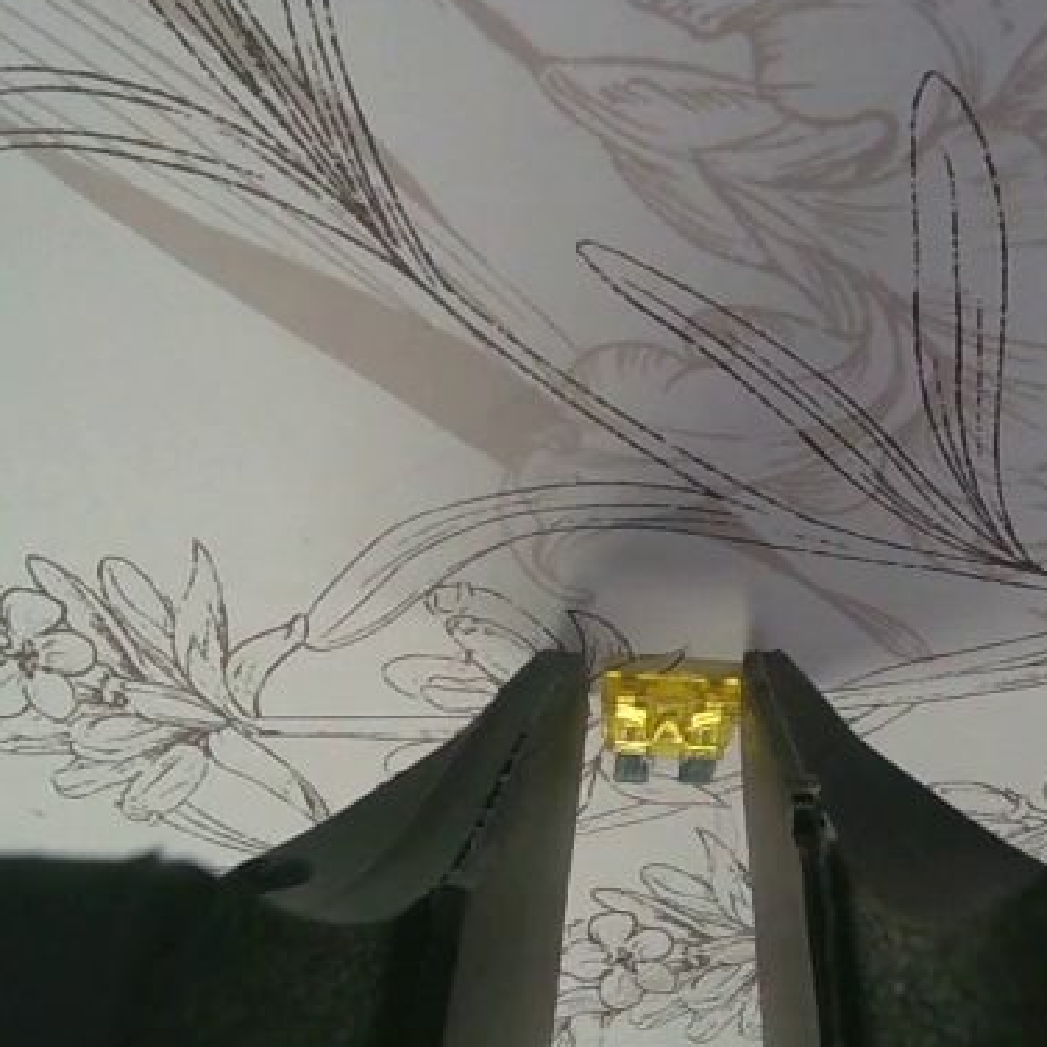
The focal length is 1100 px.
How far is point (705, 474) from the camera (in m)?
0.137
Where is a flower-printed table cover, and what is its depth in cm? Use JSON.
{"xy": [341, 288], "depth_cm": 12.6}
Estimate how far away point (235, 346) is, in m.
0.130
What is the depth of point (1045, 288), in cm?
12.6
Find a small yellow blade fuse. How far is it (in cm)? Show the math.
Location: (675, 717)
Edges: (671, 666), (671, 764)
Apparent size = 764 − 666 = 98 px
Actual size ≈ 1.4 cm
Distance = focal length × actual size / apparent size = 1100 × 1.4 / 98 = 15.7 cm
